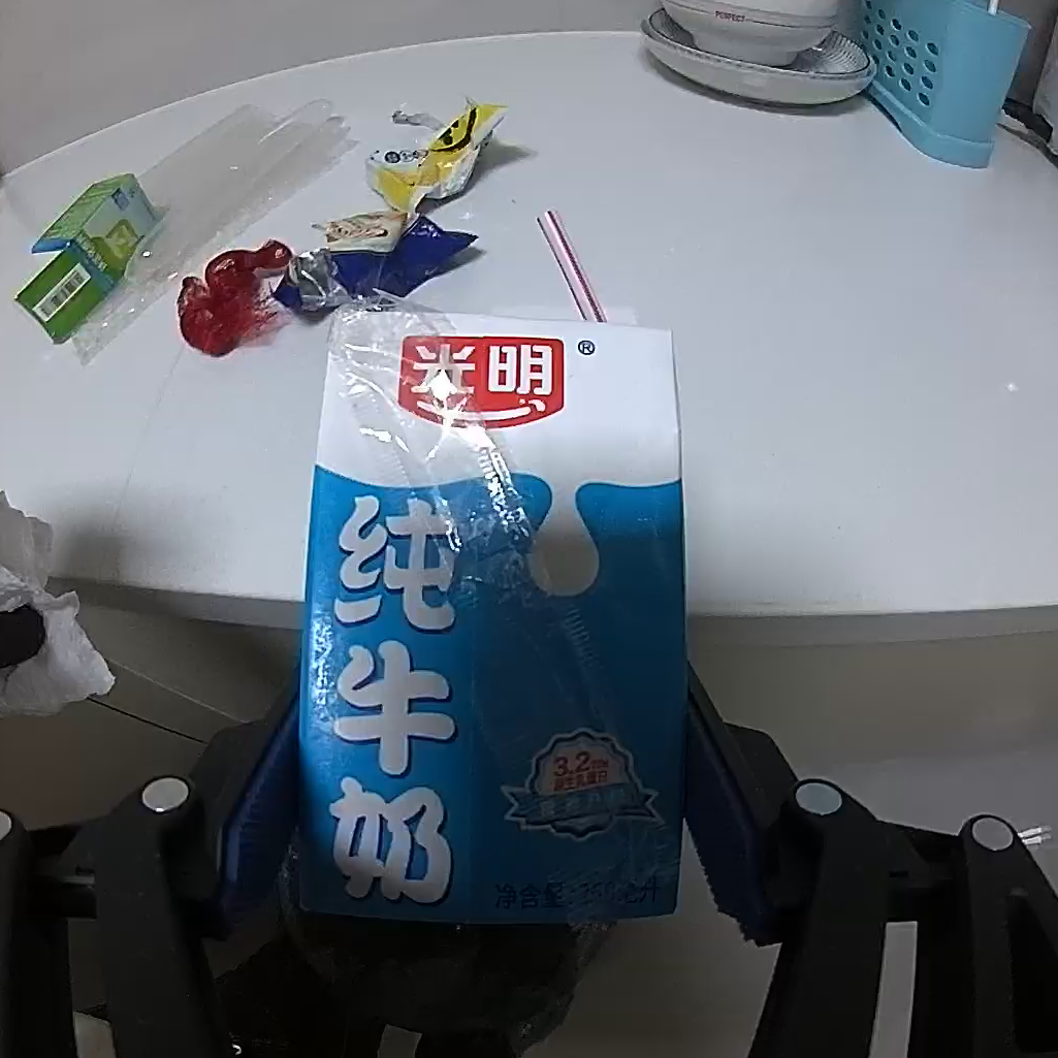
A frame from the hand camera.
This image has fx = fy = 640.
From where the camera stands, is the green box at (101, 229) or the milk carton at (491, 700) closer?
The milk carton is closest.

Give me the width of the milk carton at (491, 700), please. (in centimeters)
Maybe 6.0 centimeters.

